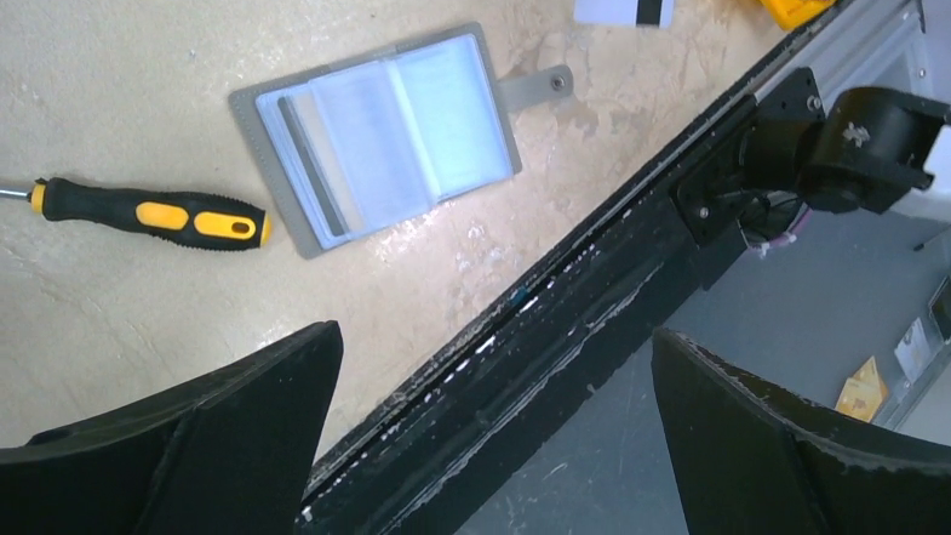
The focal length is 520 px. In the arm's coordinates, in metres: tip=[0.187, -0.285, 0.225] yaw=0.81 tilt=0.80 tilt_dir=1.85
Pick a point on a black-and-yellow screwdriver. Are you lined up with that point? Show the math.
Black-and-yellow screwdriver: pixel (201, 220)
Going straight down, the gripper lands at: (357, 236)
Error right in the image ~ -0.082 m
Error up in the image ~ 0.017 m
Image right, in the arm's axes = (cos(yaw), sin(yaw)) = (cos(0.81), sin(0.81)) = (0.689, 0.724)
Image up, in the arm's axes = (-sin(yaw), cos(yaw)) = (-0.724, 0.689)
Move = error right * image right + error up * image up = -0.082 * (0.689, 0.724) + 0.017 * (-0.724, 0.689) = (-0.069, -0.048) m
Goal = tip + move = (0.187, -0.285) + (-0.069, -0.048) = (0.118, -0.333) m
Distance to move = sqrt((-0.069)**2 + (-0.048)**2) = 0.084 m
Lined up (within 0.02 m)? 0.084 >= 0.02, so no
